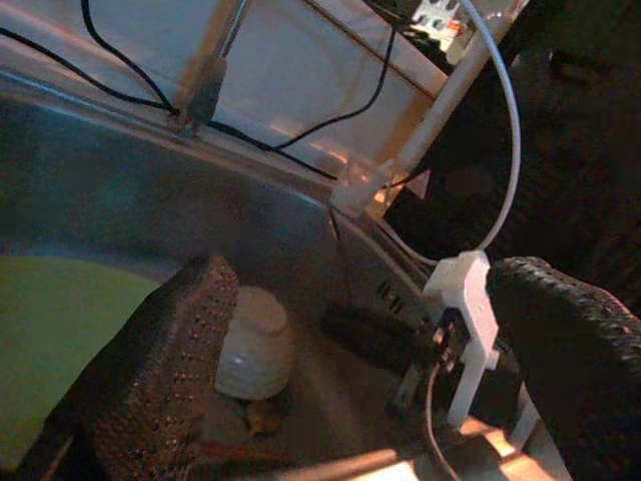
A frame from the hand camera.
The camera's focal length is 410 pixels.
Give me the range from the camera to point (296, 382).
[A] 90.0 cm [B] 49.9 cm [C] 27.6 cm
B
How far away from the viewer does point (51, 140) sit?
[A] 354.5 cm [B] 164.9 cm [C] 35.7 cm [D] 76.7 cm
C
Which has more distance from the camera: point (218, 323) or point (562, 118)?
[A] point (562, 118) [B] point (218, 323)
A
